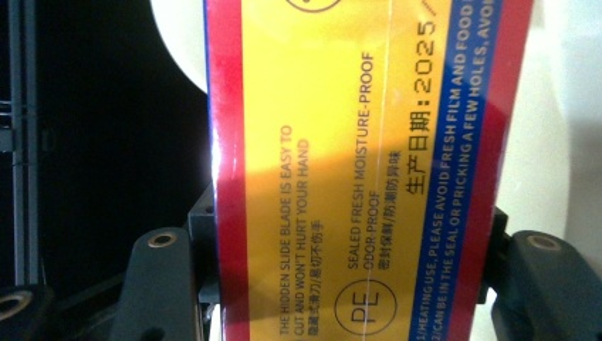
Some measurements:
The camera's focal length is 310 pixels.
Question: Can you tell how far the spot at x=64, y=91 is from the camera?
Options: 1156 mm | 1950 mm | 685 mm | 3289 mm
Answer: 685 mm

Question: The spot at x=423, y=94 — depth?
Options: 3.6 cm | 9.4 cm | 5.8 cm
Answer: 5.8 cm

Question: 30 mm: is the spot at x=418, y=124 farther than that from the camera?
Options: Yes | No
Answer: Yes

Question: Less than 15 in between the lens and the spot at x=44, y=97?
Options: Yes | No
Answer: No

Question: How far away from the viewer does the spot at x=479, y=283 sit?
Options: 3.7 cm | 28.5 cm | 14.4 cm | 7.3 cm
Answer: 7.3 cm

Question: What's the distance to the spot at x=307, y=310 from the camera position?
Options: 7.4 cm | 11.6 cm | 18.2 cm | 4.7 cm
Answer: 7.4 cm

